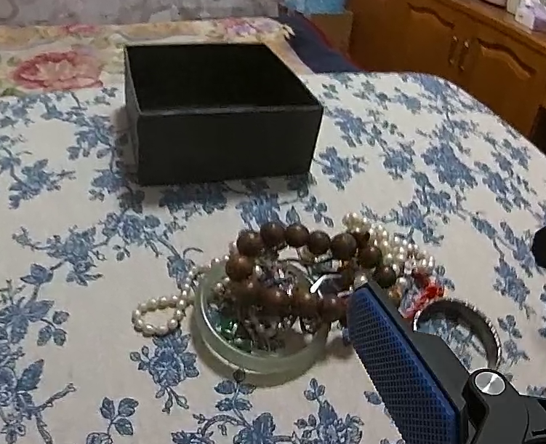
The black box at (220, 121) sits 277 mm from the camera.
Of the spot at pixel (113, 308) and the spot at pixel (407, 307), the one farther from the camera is the spot at pixel (407, 307).
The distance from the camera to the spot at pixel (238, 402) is 194 mm.
